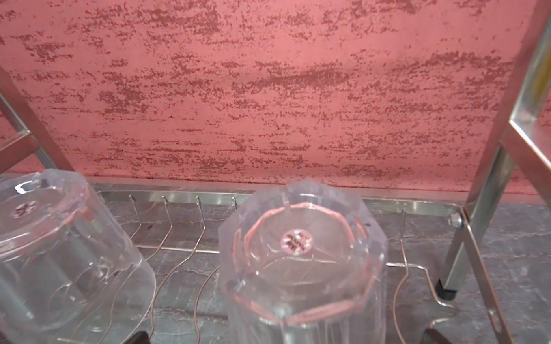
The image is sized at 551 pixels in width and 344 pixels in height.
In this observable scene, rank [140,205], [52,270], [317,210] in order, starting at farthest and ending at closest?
[140,205]
[52,270]
[317,210]

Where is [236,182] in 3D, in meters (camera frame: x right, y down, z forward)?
(-0.057, 0.015, 0.409)

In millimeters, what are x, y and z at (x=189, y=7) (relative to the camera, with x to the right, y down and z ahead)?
(-83, -150, 281)

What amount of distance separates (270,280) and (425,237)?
230mm

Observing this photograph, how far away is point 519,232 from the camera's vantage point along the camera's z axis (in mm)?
260

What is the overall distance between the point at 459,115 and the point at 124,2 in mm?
359

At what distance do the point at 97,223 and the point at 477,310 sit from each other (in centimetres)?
28.2

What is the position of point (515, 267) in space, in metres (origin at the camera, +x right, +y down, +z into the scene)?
(0.214, 0.080, 0.233)

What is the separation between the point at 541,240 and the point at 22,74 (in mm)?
625

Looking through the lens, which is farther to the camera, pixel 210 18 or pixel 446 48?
pixel 210 18

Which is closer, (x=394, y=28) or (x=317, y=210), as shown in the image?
(x=317, y=210)

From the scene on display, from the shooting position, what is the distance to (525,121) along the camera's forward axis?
0.133m

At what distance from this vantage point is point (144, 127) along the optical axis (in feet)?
1.259

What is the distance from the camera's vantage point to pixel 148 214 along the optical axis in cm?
35.0

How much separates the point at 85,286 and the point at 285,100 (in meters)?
0.242

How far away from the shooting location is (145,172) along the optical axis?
438mm

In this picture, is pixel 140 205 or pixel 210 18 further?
pixel 140 205

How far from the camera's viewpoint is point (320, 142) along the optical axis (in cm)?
33.7

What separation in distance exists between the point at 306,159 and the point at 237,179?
0.111 meters

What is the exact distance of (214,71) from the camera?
314 millimetres

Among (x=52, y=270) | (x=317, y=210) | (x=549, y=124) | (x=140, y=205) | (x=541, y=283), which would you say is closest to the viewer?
(x=317, y=210)

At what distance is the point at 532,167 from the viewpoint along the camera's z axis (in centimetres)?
11.8

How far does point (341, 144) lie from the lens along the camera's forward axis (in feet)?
1.093
